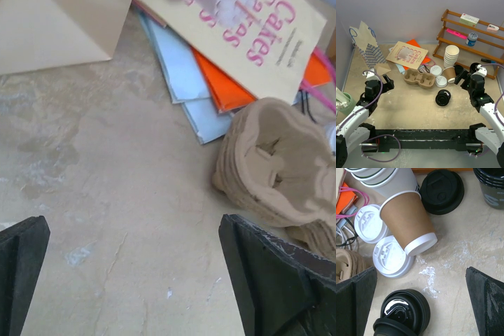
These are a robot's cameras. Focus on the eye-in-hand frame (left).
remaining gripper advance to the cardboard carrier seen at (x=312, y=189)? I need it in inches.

3.5 inches

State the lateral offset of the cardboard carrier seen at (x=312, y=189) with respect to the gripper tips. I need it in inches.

6.1 inches to the right

